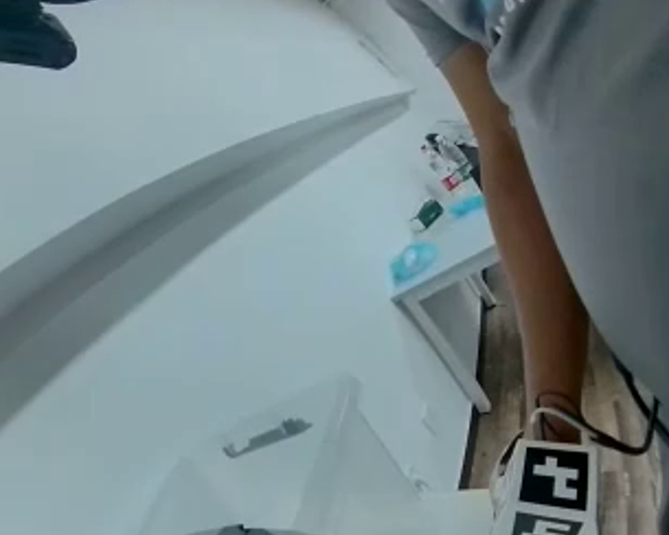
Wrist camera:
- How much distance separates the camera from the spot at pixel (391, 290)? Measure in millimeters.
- 1307 mm
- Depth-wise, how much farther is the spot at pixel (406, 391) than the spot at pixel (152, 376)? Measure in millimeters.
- 522 mm
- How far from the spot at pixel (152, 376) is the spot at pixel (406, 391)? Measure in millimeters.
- 820 mm
